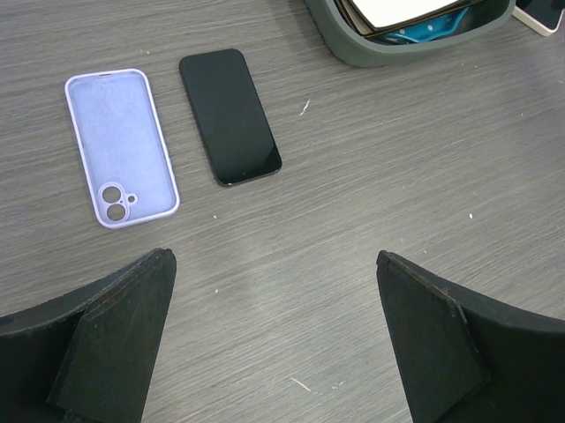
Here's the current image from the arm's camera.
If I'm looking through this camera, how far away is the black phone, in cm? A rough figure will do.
36
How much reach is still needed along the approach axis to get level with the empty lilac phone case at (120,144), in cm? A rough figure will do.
18
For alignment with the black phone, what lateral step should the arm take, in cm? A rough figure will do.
5 to the left
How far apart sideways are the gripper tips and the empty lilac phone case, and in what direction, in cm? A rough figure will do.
15 to the left
